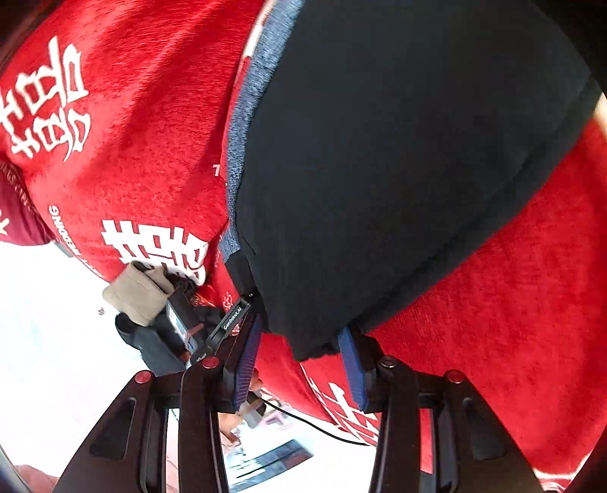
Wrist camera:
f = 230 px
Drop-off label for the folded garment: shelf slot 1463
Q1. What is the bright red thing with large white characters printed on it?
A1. a red cloth

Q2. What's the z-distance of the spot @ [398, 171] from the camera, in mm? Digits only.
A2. 70

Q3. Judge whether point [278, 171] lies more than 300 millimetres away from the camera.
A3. no

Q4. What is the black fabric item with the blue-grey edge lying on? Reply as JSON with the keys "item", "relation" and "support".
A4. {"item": "black fabric item", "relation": "on", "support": "red cloth"}

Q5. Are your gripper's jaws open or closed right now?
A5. open

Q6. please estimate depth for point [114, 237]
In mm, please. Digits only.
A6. 455

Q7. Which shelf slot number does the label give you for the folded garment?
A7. 1463

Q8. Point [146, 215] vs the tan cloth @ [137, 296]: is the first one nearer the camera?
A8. yes

